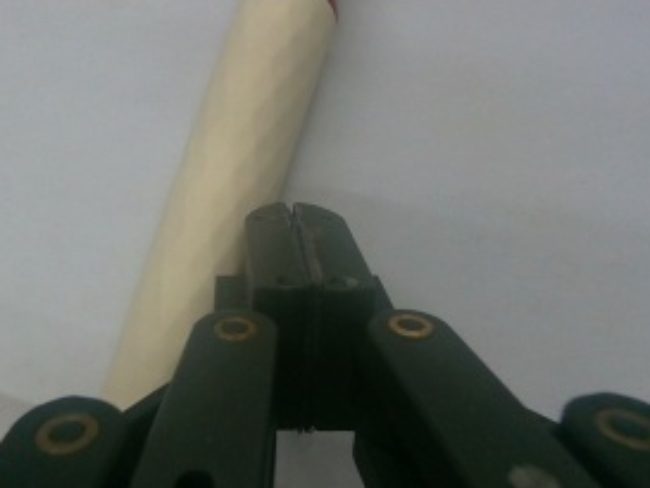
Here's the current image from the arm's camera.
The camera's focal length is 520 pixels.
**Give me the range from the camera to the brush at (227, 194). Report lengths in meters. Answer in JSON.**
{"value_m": 0.102}

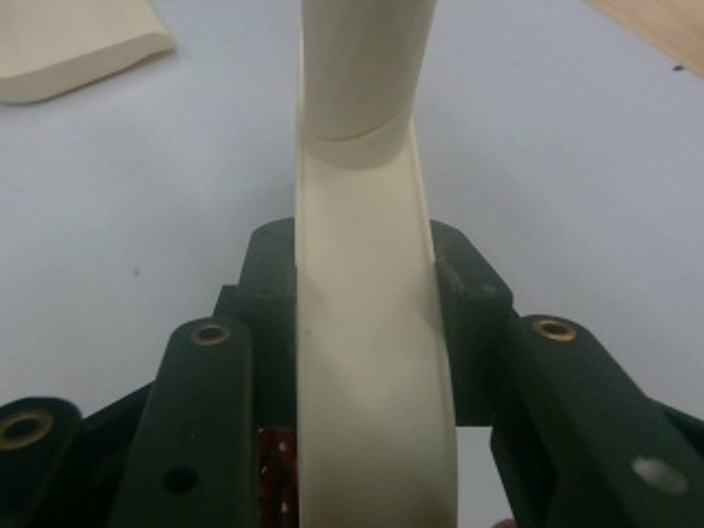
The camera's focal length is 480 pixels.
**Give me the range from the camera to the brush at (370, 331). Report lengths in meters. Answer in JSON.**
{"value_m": 0.083}

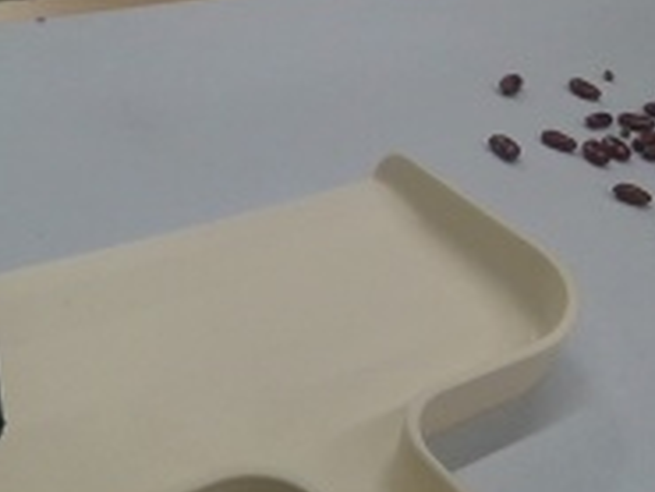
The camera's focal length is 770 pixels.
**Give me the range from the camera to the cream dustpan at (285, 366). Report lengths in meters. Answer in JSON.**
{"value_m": 0.190}

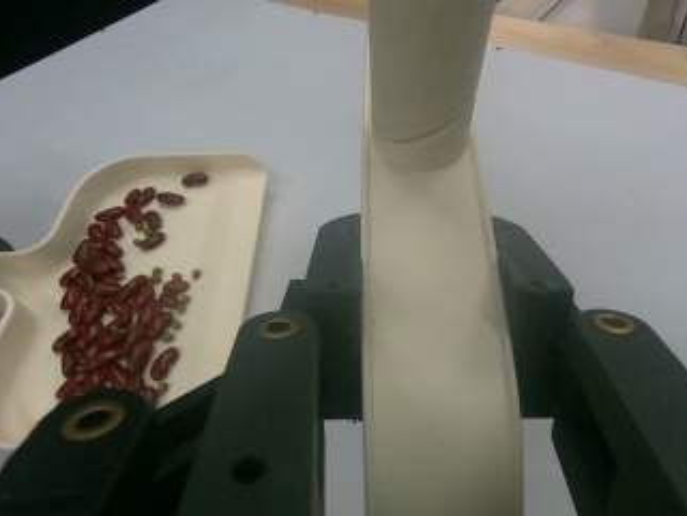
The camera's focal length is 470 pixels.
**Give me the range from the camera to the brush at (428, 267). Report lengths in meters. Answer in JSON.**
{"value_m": 0.085}

